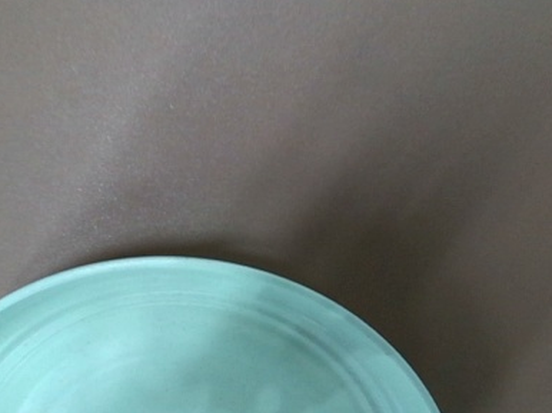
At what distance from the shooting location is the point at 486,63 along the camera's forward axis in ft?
0.626

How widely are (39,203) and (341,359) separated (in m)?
0.115

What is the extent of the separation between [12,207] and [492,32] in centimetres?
17.0

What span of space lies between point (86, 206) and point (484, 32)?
0.144 meters

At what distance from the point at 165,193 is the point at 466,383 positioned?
12.9cm

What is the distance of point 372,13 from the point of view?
0.187m

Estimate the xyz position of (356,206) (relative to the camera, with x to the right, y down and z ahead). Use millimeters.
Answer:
(27, 0, 192)

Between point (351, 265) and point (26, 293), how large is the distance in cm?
10.6

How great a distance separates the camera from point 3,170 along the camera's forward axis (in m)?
0.183

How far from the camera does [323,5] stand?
0.186 m

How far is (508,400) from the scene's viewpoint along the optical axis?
0.203 metres

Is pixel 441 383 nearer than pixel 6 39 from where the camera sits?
No

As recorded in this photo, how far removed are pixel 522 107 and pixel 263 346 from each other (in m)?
0.119

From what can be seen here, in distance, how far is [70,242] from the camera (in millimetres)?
187

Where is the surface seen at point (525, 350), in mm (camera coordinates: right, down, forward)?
(91, 53, 202)

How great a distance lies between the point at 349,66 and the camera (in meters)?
0.188

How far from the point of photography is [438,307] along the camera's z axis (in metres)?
0.198

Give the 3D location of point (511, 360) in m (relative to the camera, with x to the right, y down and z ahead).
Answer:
(0.086, 0.057, 0.202)

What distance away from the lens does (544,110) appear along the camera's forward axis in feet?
0.635
